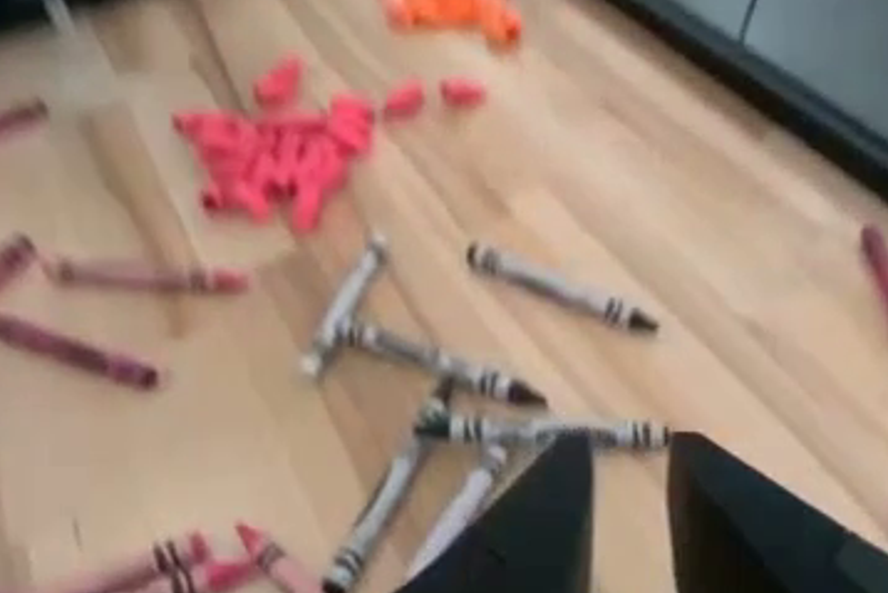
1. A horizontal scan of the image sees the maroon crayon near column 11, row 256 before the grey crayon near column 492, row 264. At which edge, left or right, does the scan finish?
right
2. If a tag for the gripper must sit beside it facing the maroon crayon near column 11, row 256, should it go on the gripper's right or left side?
left
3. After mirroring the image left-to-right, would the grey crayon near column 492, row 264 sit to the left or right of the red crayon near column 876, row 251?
right
